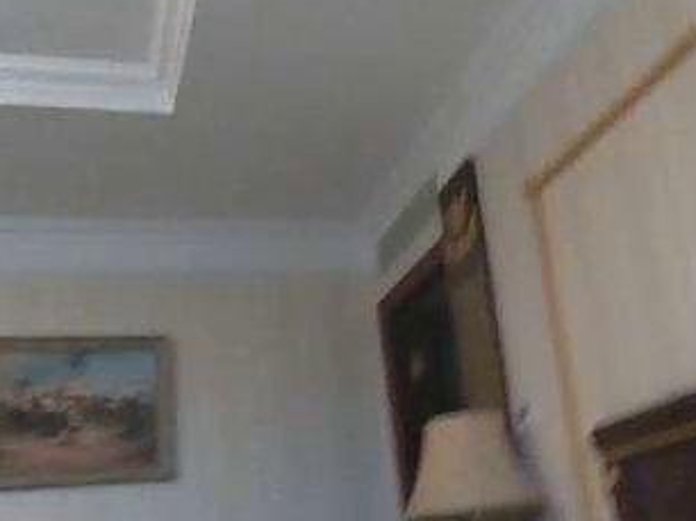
(1) is pixel x=117, y=114 more distant from the lens than pixel x=1, y=310
Return JSON.
Solution: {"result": false}
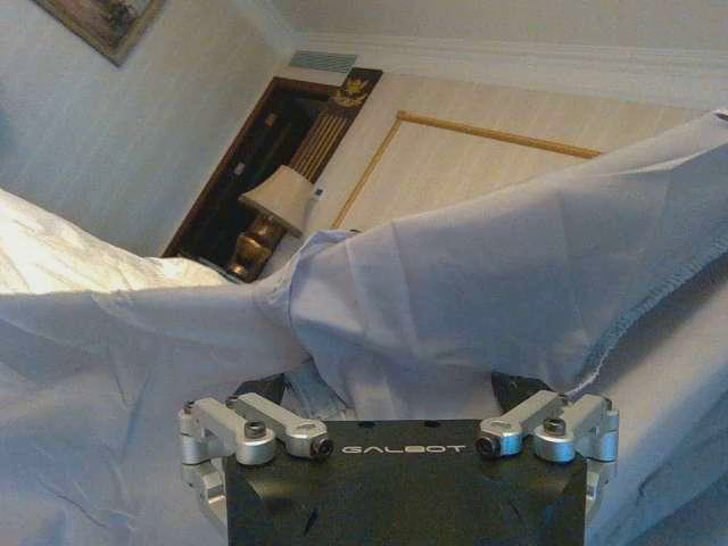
(2) is pixel x=60, y=125 more distant from the lens than pixel x=193, y=92
Return JSON.
Solution: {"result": false}
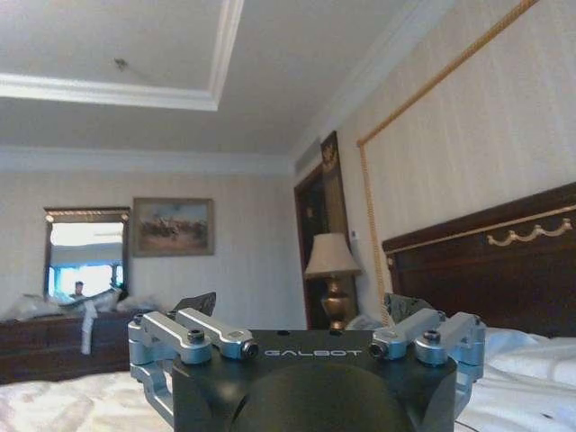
(3) is pixel x=523, y=364 more distant from the lens than pixel x=216, y=217
Return JSON.
Solution: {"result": false}
